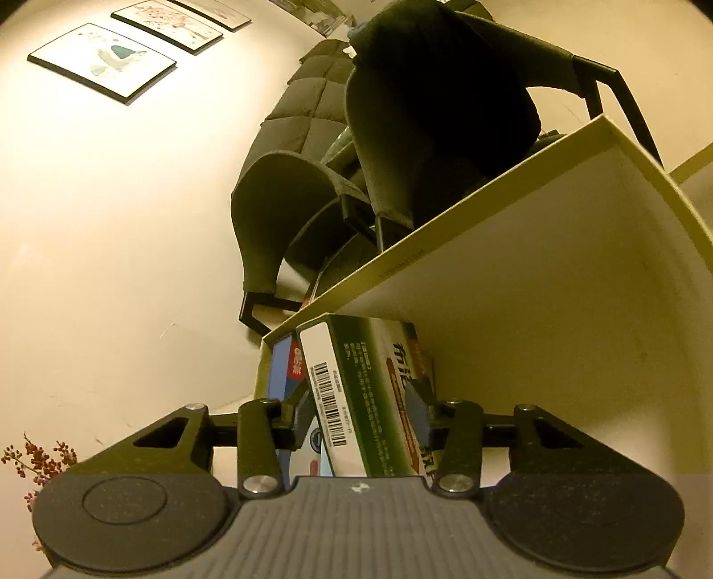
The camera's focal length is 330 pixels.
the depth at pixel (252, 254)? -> 100.7 centimetres
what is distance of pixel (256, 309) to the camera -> 101.3 centimetres
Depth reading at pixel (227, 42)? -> 155.5 centimetres
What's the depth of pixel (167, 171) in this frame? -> 98.0 centimetres
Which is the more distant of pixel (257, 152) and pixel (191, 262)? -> pixel (257, 152)
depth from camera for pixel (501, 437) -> 7.9 centimetres
